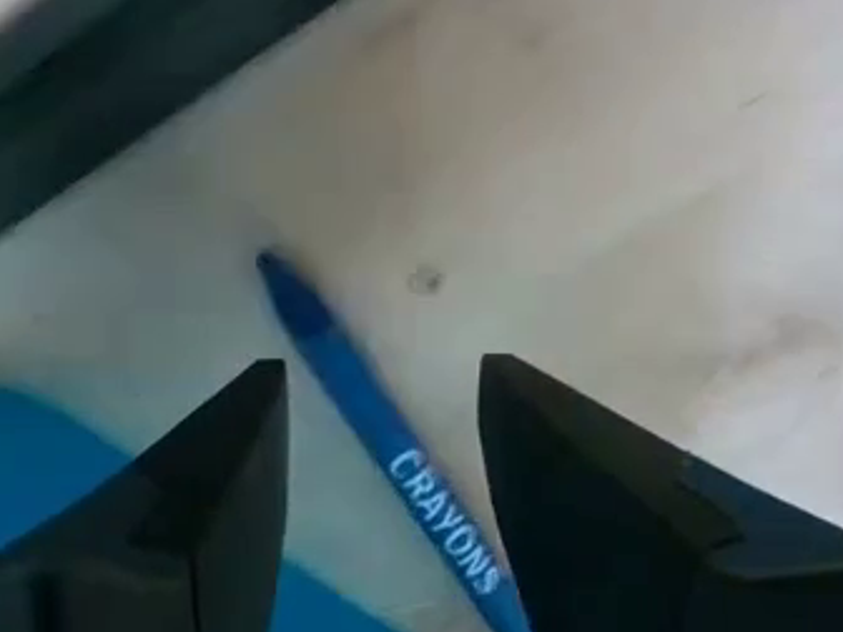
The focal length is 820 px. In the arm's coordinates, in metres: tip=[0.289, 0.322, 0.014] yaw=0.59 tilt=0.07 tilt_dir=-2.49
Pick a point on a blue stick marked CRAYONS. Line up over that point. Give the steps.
Blue stick marked CRAYONS: at (357, 407)
Spot straight below the gripper: (378, 355)
Offset right in the image ≈ -0.003 m
Offset up in the image ≈ -0.008 m
Image right, in the arm's axes = (cos(yaw), sin(yaw)) = (cos(0.59), sin(0.59)) = (0.831, 0.556)
Image up, in the arm's axes = (-sin(yaw), cos(yaw)) = (-0.556, 0.831)
Move = offset right × image right + offset up × image up = -0.003 × (0.831, 0.556) + (-0.008) × (-0.556, 0.831) = (0.002, -0.008) m
Goal = tip + move = (0.289, 0.322) + (0.002, -0.008) = (0.291, 0.314) m
Length of the move = √(0.002² + (-0.008)²) = 0.008 m
Lined up before moving (within 0.02 m)? 0.008 < 0.02, so yes
